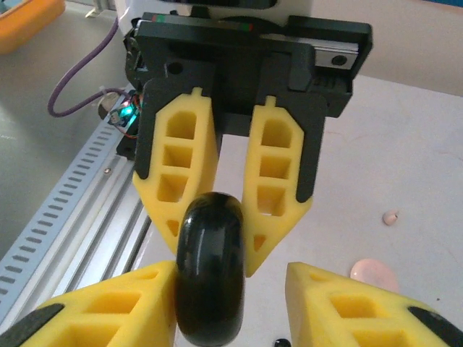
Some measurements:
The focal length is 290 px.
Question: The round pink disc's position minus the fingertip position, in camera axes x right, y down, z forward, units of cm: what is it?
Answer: (15.7, 7.7, 21.7)

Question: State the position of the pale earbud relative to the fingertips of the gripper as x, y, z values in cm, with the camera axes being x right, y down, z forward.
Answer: (20.8, 2.2, 27.4)

